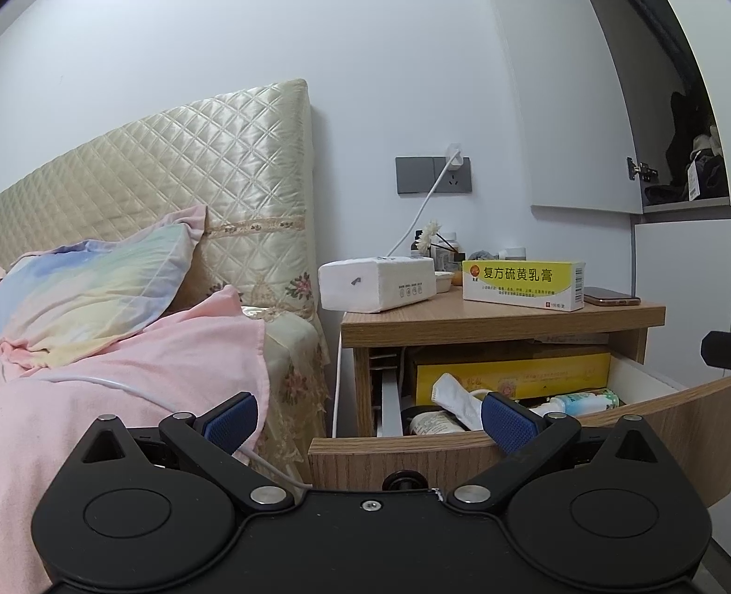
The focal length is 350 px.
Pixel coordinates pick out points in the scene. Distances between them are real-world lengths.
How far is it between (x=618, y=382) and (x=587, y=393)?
0.201ft

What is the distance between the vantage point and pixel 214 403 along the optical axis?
25.2 centimetres

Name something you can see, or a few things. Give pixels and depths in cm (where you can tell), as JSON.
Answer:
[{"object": "quilted headboard", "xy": [182, 174], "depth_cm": 62.2}, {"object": "white tissue pack", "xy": [377, 283], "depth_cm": 36.1}, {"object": "phone", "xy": [610, 296], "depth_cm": 35.3}, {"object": "pastel pillow", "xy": [88, 286], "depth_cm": 40.3}, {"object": "wardrobe", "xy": [685, 276]}, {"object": "yellow-and-white medicine box", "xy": [524, 283], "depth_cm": 36.1}]

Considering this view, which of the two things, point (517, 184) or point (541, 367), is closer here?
point (541, 367)

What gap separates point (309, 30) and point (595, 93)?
75.5 centimetres

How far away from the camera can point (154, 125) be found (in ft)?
2.050

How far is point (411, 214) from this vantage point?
0.745 m

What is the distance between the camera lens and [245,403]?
126mm

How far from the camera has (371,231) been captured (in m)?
0.754

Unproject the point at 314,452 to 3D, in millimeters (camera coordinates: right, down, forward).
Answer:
(-25, 75, 155)

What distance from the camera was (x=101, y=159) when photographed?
63.1 centimetres

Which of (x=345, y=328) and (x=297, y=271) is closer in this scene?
(x=345, y=328)

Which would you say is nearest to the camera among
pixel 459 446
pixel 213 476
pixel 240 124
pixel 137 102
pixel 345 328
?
pixel 213 476

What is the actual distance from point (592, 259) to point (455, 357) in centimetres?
61.3

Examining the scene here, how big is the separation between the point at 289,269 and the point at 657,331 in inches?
33.91

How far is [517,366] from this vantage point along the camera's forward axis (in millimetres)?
361

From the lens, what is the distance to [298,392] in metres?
0.437

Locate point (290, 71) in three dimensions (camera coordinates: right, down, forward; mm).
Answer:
(-187, -555, 710)
